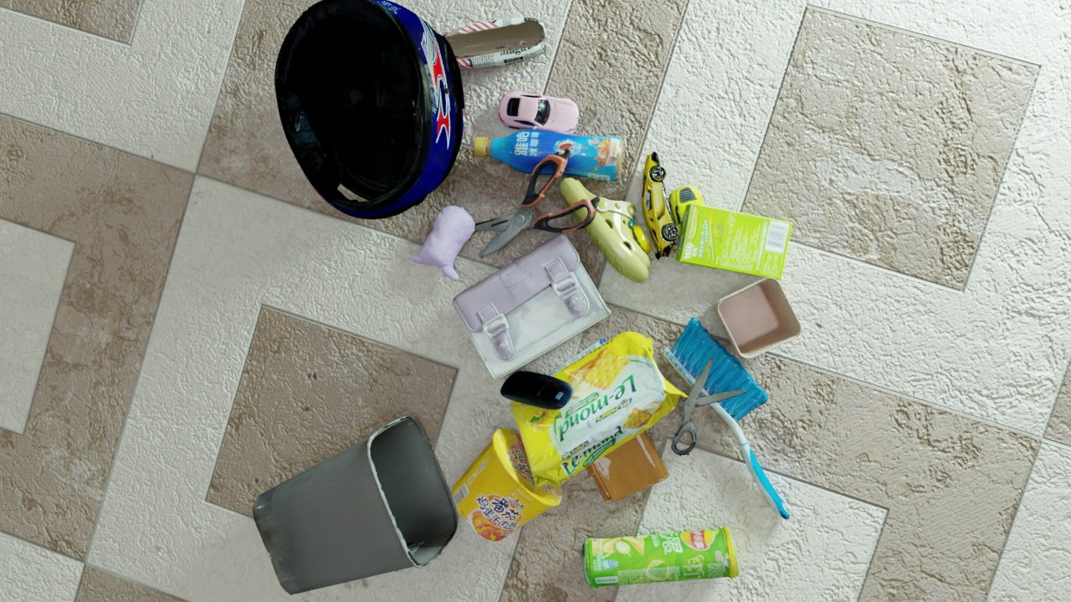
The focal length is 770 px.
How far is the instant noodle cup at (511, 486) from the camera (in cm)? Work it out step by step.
Edge pixels: (497, 429), (558, 505)
Real size ≈ 14.2 cm
Size in the image = √((558 - 497)² + (505 - 429)²) = 97 px
Distance from the camera = focal length · real size / size in the image = 770 · 14.2 / 97 = 112.7 cm
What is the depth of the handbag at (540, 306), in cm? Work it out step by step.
Edge pixels: (472, 341), (587, 273)
Real size ≈ 19.7 cm
Size in the image = √((587 - 472)² + (341 - 273)²) = 134 px
Distance from the camera = focal length · real size / size in the image = 770 · 19.7 / 134 = 113.2 cm
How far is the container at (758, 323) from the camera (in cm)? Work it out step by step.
Edge pixels: (727, 335), (789, 303)
Real size ≈ 9.8 cm
Size in the image = √((789 - 727)² + (335 - 303)²) = 70 px
Distance from the camera = focal length · real size / size in the image = 770 · 9.8 / 70 = 107.8 cm
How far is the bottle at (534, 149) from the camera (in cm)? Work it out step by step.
Edge pixels: (473, 146), (623, 158)
Real size ≈ 22.2 cm
Size in the image = √((623 - 473)² + (158 - 146)²) = 150 px
Distance from the camera = focal length · real size / size in the image = 770 · 22.2 / 150 = 114.0 cm
